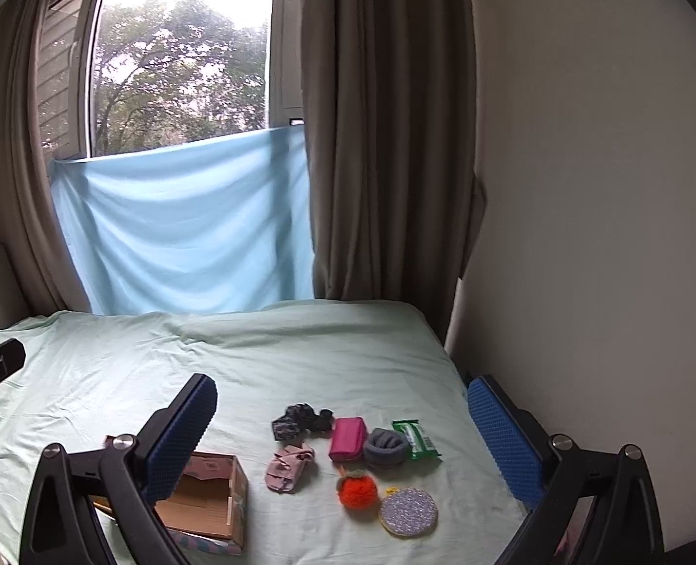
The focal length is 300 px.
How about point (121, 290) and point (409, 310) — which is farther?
point (121, 290)

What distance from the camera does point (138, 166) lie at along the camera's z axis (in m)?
0.887

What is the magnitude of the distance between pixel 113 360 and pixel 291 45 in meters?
1.259

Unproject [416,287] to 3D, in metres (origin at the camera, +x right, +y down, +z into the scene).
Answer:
(0.263, 0.017, 1.122)

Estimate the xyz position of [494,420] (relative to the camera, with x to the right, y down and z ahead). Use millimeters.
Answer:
(52, 48, 89)

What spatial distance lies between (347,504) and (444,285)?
2.709 feet

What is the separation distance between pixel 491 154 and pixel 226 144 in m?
0.897

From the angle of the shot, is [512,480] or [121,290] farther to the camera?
[121,290]

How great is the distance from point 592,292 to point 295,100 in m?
1.076

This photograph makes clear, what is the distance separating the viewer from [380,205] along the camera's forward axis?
3.171 ft

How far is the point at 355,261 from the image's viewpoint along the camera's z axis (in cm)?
98.4

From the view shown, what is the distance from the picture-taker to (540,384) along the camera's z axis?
61.1 cm

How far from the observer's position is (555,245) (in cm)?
57.6

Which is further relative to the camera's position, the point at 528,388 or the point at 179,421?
the point at 528,388

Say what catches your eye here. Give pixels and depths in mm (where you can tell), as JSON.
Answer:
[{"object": "green packet", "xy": [416, 440], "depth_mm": 532}, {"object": "wall", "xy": [608, 252]}, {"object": "orange pompom", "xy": [357, 492], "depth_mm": 439}, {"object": "dark scrunchie", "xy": [298, 418], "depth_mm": 596}, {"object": "magenta pouch", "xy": [348, 439], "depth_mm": 549}, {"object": "open cardboard box", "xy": [213, 501], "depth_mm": 422}]

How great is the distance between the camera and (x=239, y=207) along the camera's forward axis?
105.3 cm

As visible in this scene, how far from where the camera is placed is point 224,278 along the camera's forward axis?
3.838 ft

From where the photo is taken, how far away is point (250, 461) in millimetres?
524
